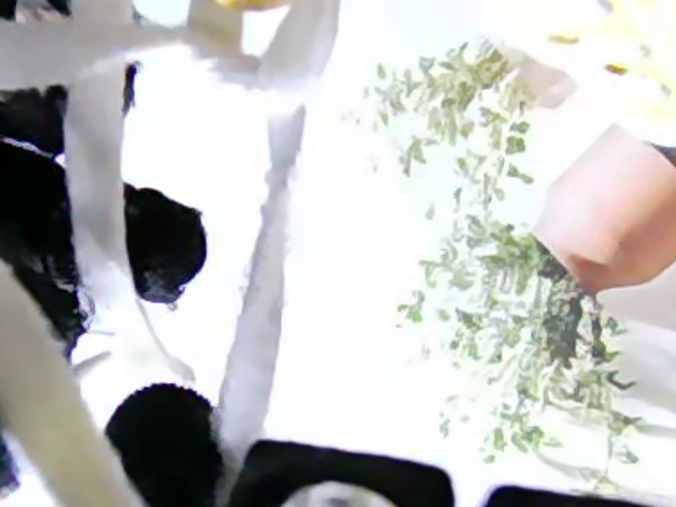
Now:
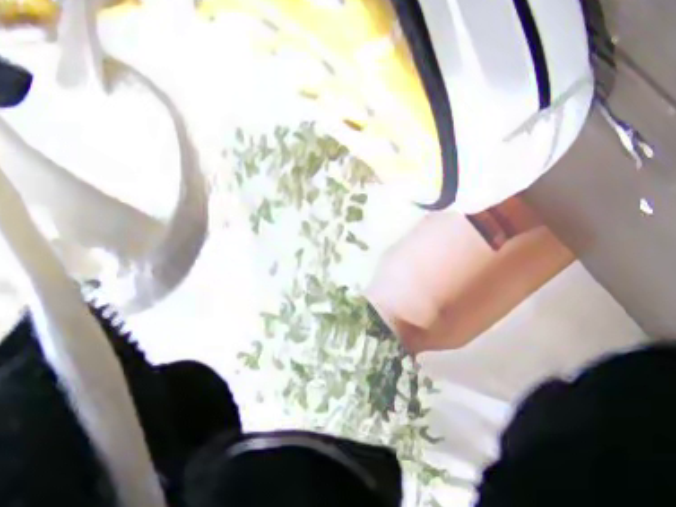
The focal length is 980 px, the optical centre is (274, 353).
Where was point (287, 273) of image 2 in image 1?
[446, 216]
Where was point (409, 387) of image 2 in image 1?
[592, 330]
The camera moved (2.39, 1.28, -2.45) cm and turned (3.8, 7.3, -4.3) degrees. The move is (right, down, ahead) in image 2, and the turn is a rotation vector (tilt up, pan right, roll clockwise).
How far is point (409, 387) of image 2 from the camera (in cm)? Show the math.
In image 1: (592, 330)
Lens distortion: small
Corrected for the turn = (592, 330) rotated by (-3.8, -7.3, 4.3) degrees = (458, 413)
Disparity in x = 458 - 409 = 49 px
Pixels from centre = 458 - 274 = 184 px
Depth = (focal length * move right - pixels from centre * move ahead) / disparity = (980 * 2.39 - 184 * (-2.45)) / 49 = (2342.2 - (-450.8)) / 49 = 2793 / 49 = 57.0 cm
